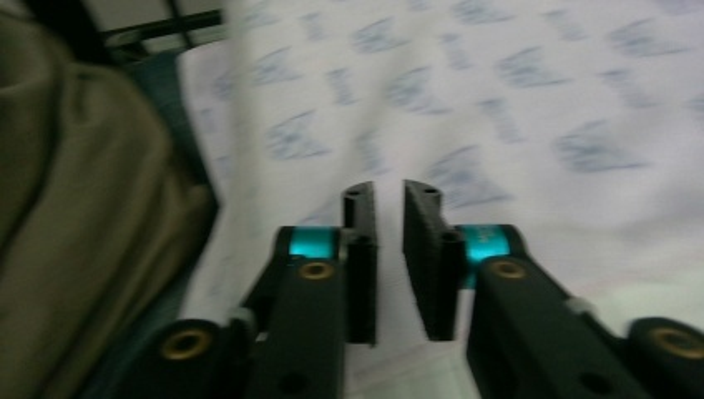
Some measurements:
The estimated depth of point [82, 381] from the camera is 20 cm.
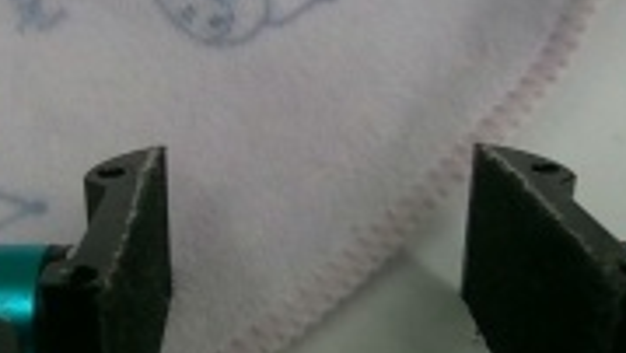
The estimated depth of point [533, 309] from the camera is 8 cm.
